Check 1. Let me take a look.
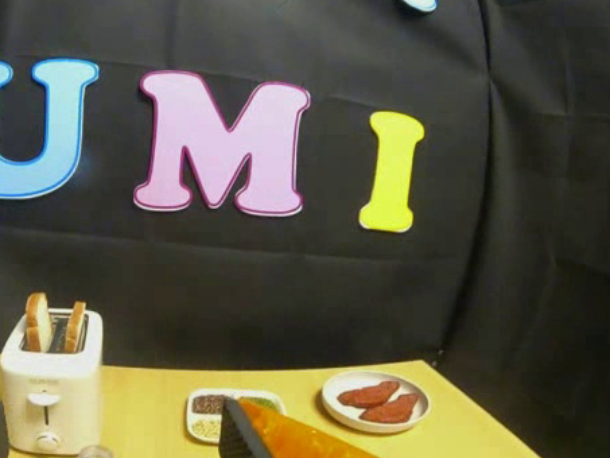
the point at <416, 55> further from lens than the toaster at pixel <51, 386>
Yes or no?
yes
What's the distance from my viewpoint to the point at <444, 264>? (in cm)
118.7 cm
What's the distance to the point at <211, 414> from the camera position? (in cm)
61.0 cm
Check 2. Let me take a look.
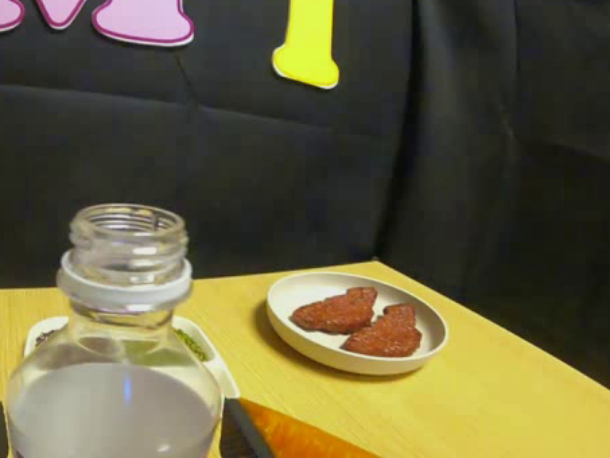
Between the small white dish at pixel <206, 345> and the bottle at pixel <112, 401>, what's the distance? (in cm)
27.7 cm
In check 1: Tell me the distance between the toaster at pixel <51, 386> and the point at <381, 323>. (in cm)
84.8 cm
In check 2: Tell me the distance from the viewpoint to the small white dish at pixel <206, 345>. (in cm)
36.1 cm
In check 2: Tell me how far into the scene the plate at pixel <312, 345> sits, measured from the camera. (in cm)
38.4 cm
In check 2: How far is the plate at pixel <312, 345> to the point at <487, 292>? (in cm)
75.8 cm
